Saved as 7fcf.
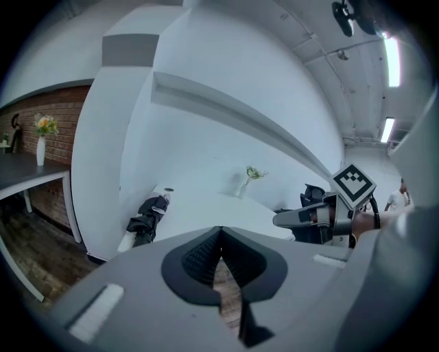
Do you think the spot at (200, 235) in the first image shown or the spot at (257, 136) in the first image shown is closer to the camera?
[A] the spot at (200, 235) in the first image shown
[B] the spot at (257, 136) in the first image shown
A
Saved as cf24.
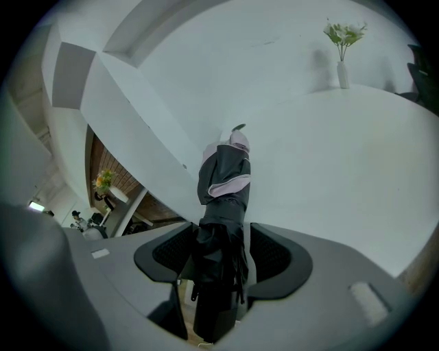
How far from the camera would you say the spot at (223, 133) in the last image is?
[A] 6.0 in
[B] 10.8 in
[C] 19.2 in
C
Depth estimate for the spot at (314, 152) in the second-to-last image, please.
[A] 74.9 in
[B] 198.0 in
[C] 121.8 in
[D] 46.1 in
D
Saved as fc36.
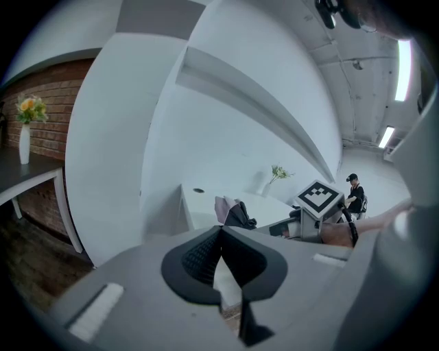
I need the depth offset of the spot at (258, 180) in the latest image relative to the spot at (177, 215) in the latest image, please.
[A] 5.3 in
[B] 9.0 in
B
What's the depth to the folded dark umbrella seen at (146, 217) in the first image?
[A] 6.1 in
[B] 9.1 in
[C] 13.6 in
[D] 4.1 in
B
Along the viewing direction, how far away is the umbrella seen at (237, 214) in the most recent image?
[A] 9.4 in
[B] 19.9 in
A
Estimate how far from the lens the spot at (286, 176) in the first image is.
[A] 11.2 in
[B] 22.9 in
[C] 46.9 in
C
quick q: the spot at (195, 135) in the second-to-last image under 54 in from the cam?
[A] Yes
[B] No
A
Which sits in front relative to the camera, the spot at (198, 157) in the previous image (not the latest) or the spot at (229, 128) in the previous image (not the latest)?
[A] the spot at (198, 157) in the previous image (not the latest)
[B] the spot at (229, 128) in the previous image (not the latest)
B
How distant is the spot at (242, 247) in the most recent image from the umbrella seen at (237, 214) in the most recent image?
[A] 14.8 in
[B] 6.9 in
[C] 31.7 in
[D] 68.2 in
B
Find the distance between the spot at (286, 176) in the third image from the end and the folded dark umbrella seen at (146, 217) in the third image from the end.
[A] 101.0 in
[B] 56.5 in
B
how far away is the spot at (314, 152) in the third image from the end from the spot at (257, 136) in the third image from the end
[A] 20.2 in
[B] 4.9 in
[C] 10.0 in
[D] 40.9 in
D
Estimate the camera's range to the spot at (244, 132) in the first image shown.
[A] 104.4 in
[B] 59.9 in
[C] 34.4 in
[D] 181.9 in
C
